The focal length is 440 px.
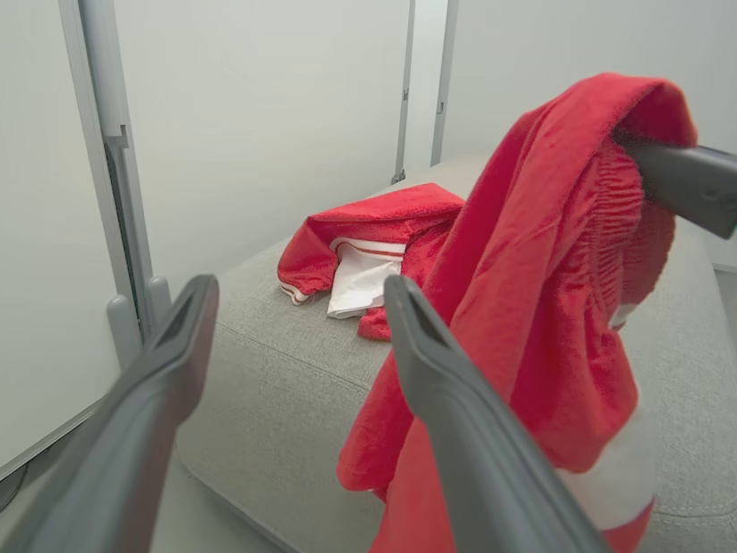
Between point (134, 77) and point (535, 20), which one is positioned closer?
point (134, 77)

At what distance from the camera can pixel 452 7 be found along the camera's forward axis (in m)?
1.247

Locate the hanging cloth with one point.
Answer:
(545, 288)

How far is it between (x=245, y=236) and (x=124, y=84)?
15.45 inches

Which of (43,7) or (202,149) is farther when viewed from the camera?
(202,149)

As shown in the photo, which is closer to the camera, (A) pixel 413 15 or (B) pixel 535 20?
(B) pixel 535 20

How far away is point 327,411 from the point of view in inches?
14.82

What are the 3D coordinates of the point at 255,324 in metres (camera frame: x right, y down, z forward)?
(-0.115, 0.050, 0.438)

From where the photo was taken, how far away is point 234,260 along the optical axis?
89.0cm

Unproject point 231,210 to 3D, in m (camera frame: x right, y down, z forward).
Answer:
(-0.272, -0.133, 0.842)

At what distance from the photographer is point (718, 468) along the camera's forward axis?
12.31 inches

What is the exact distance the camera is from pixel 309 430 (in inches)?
15.15

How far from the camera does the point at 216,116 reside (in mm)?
741

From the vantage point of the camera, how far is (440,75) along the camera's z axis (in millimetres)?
1348

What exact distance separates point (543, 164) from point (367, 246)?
10.59 inches

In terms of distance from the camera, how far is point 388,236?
1.323ft

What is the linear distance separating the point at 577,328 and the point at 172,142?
68.5 cm

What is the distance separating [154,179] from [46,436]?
0.427m
